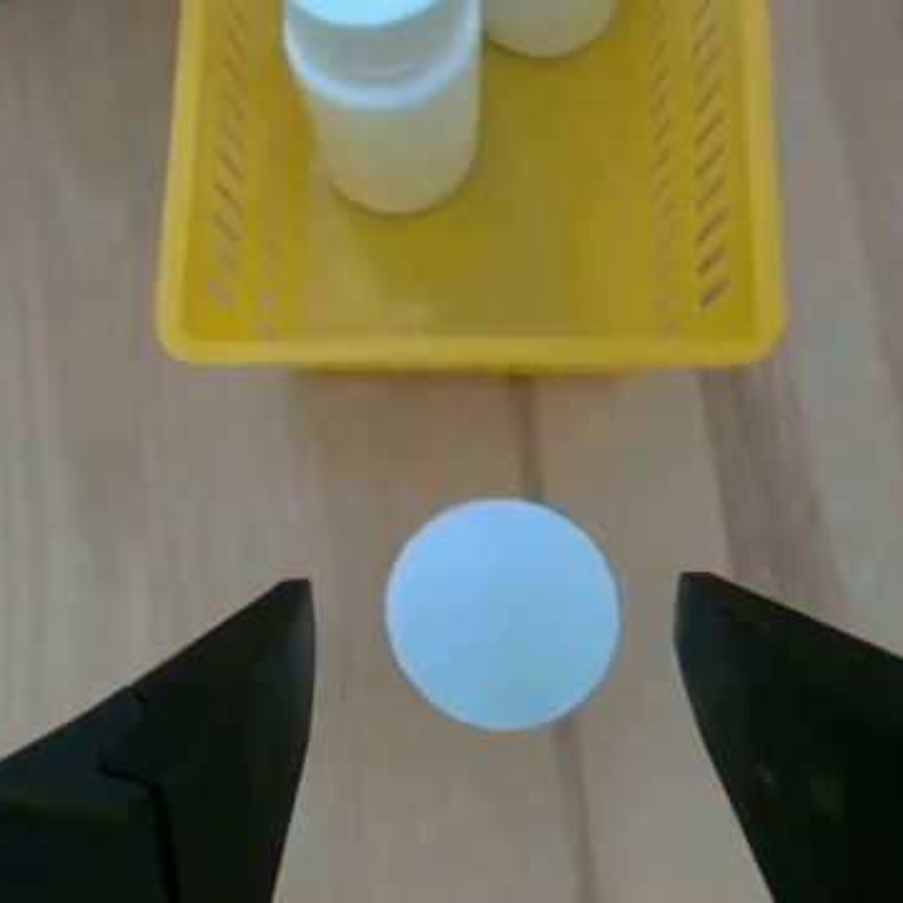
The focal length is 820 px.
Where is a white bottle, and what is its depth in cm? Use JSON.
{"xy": [385, 53], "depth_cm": 15.1}
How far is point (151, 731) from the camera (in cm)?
6.6
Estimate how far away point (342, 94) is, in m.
0.16
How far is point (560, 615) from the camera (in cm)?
12.6
